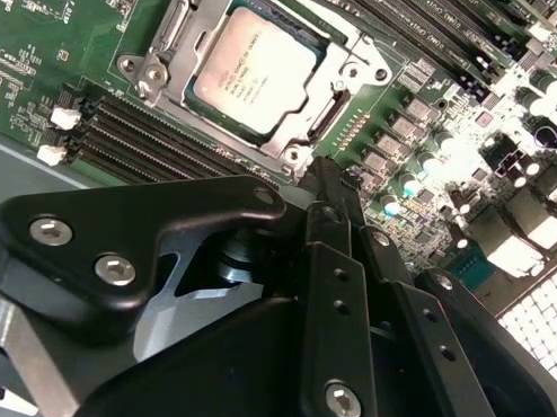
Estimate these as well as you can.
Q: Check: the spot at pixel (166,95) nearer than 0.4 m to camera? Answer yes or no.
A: yes
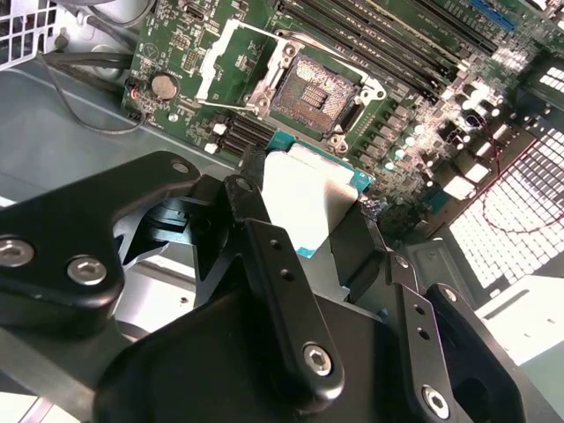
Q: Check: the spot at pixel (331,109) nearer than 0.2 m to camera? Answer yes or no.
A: no
